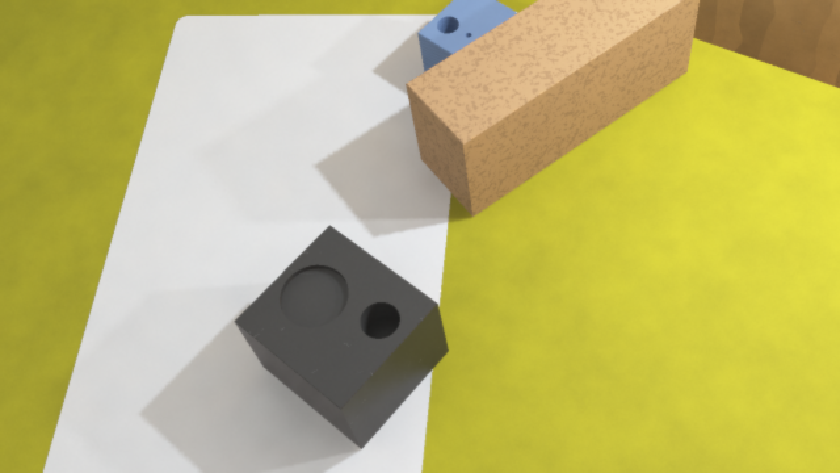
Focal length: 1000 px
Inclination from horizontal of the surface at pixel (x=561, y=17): 0°
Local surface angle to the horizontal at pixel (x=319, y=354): 0°
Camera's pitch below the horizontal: 59°
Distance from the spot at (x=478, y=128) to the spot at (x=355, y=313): 14.9 cm
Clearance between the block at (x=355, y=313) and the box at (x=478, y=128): 9.3 cm
